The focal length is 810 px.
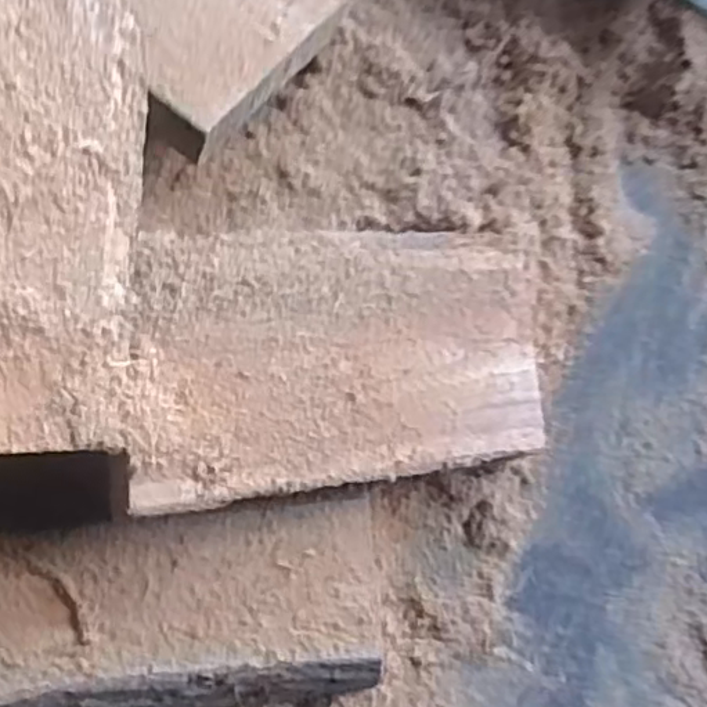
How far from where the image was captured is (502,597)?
3.493 feet

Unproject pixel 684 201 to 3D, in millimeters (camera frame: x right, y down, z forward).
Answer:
(447, -211, 1180)

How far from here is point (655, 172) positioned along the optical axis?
3.845ft

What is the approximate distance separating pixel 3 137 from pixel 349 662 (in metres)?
0.676

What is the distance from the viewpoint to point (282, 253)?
0.906 metres

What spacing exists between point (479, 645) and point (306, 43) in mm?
785

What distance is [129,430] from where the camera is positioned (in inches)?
31.75

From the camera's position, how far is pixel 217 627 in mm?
911

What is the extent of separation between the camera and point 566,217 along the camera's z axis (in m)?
1.124

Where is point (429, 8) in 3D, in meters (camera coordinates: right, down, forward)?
(0.097, -0.470, 1.121)

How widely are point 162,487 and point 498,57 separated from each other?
0.724 metres

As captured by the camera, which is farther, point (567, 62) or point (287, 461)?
point (567, 62)

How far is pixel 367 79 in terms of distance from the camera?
108.0 cm

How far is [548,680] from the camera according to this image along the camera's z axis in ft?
3.496

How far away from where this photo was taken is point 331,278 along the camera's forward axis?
925mm

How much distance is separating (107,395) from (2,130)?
10.55 inches

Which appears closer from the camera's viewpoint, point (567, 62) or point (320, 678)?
point (320, 678)

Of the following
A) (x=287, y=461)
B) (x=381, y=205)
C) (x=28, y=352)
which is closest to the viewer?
(x=28, y=352)

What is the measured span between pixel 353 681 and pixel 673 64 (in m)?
0.906

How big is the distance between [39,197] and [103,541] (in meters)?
0.391

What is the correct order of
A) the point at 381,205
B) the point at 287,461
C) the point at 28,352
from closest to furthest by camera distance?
the point at 28,352 < the point at 287,461 < the point at 381,205

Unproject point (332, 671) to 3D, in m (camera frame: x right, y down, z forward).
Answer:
(-0.029, 0.366, 0.941)
